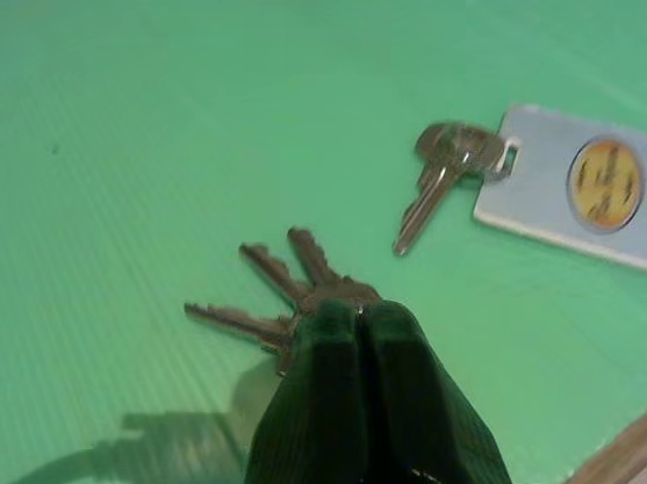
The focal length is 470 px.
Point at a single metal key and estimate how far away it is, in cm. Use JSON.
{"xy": [440, 174], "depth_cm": 15.4}
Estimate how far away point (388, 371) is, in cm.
7.1
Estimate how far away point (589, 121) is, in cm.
16.3
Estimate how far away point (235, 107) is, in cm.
18.2
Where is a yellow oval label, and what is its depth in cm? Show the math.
Pixel: (602, 187)
Opposite edges: (568, 184), (642, 184)
Span in the image = 642 - 568 = 74 px
True span ≈ 2.3 cm
Distance from the camera = focal length * true span / span in the image = 470 * 2.3 / 74 = 14.6 cm
